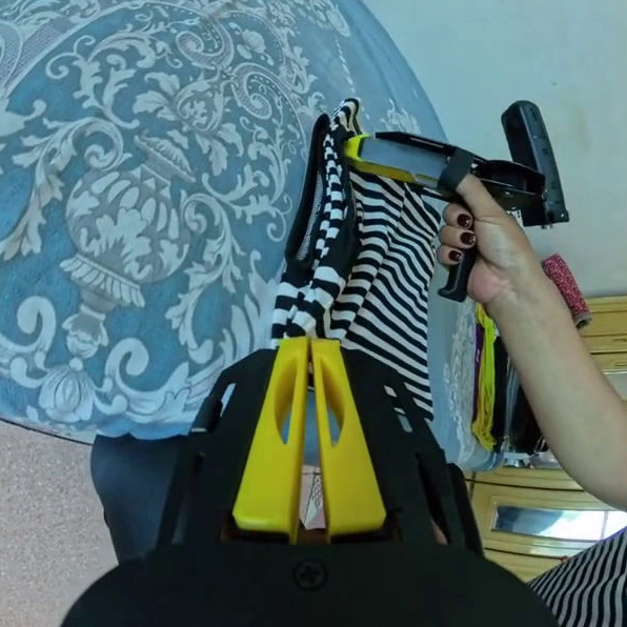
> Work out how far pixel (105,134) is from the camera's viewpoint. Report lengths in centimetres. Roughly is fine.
21 centimetres.
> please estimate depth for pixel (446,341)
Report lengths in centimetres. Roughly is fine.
96 centimetres.
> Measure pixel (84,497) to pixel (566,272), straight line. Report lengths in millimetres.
3105 millimetres.
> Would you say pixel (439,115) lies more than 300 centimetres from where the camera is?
No.
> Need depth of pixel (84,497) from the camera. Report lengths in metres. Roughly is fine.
0.73 metres.
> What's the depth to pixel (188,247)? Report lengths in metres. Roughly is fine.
0.27 metres.
